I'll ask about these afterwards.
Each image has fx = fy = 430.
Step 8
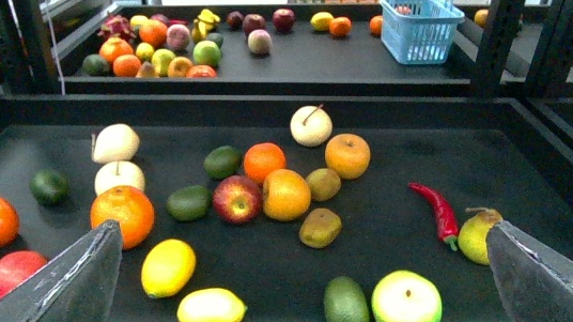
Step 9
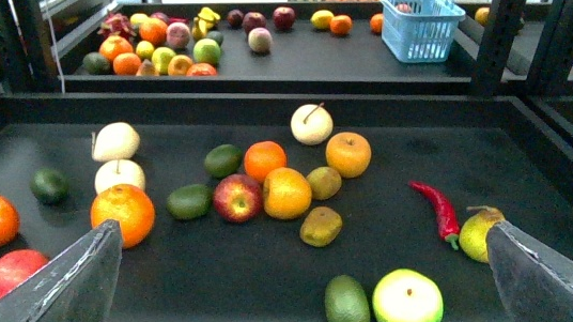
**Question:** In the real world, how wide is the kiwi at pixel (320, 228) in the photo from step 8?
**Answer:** Close to 56 millimetres.

